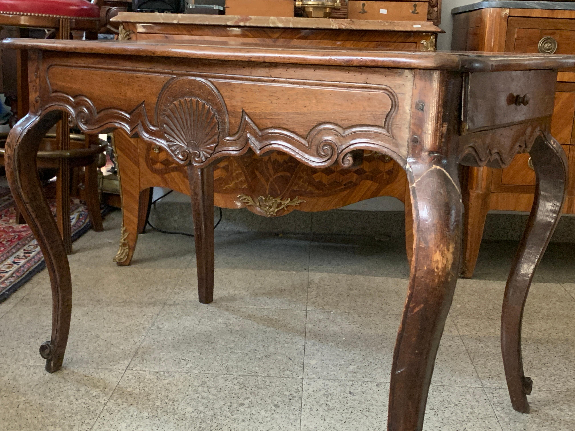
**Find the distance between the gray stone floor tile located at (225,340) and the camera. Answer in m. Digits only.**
2.239

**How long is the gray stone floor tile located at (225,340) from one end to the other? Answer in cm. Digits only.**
39.0

